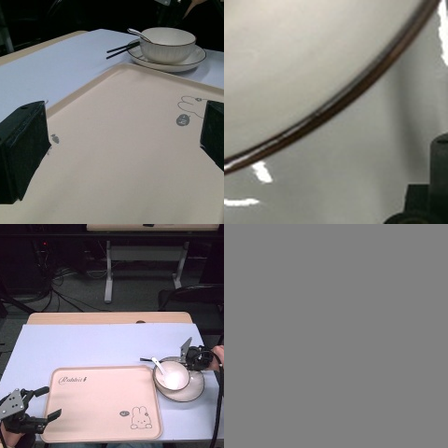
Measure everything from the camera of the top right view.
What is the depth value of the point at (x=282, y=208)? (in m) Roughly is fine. roughly 0.13 m
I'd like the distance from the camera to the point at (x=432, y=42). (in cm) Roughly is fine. roughly 12 cm
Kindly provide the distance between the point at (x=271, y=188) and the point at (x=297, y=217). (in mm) roughly 12 mm
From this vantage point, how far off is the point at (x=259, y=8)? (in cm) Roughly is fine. roughly 11 cm
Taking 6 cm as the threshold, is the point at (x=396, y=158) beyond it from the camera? yes
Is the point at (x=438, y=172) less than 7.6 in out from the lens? yes
